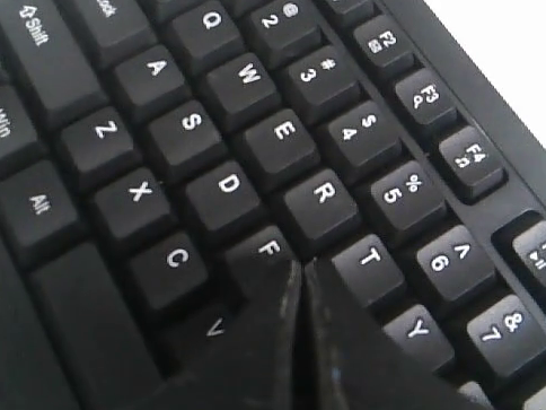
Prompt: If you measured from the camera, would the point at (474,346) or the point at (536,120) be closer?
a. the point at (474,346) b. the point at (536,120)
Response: a

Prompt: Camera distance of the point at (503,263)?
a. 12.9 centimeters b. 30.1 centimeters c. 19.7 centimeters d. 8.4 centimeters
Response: a

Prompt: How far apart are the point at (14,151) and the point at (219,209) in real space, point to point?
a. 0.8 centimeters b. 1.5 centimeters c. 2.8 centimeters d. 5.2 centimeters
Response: d

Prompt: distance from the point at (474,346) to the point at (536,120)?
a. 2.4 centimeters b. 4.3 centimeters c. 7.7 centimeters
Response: c

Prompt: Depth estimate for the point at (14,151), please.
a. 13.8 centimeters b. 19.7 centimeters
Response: a

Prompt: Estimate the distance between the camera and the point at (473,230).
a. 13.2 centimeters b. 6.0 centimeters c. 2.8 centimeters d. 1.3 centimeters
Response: a

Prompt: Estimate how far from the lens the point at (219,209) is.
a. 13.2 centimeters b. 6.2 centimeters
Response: a

